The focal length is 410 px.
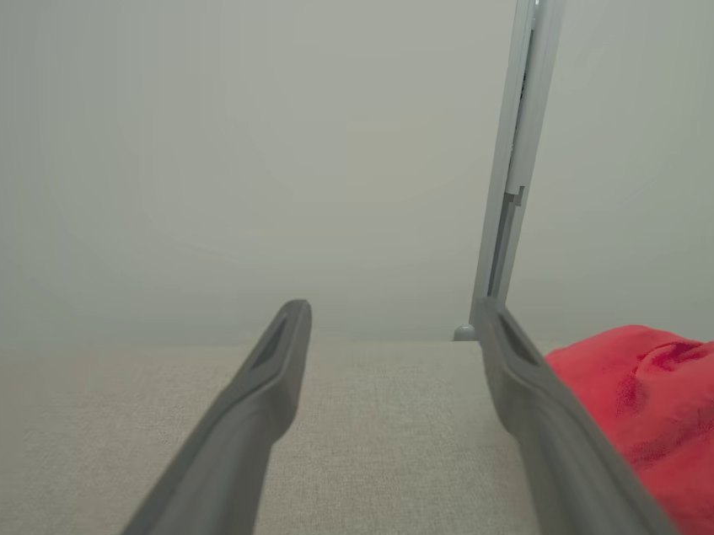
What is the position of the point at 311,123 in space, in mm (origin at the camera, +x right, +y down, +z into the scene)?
(-63, -206, 609)

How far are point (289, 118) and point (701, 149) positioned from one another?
690 millimetres

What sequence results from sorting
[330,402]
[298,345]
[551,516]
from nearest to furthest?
[551,516] → [298,345] → [330,402]

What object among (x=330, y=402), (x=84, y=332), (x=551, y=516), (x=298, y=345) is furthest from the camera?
(x=84, y=332)

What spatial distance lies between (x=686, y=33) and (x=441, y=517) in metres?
0.781

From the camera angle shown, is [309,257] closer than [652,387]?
No

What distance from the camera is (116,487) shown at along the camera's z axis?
0.259 meters

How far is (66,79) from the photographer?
567 mm

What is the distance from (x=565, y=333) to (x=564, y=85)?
0.451 metres

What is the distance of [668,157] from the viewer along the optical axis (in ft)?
2.157

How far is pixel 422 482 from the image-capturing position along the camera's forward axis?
257 mm

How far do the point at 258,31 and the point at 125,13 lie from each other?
6.37 inches

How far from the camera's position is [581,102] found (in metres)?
0.626

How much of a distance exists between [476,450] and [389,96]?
1.633ft

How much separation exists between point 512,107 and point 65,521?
2.237ft

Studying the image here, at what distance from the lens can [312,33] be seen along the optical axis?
1.869 ft

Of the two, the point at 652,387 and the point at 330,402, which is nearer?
the point at 652,387

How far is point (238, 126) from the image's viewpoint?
1.981ft

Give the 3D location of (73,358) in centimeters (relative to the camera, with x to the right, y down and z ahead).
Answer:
(-26.9, 8.7, 41.5)

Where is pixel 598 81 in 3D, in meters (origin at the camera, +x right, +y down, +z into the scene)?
(0.378, -0.293, 0.615)

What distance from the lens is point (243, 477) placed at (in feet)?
0.215

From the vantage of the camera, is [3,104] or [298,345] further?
[3,104]

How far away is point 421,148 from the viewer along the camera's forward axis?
634 millimetres
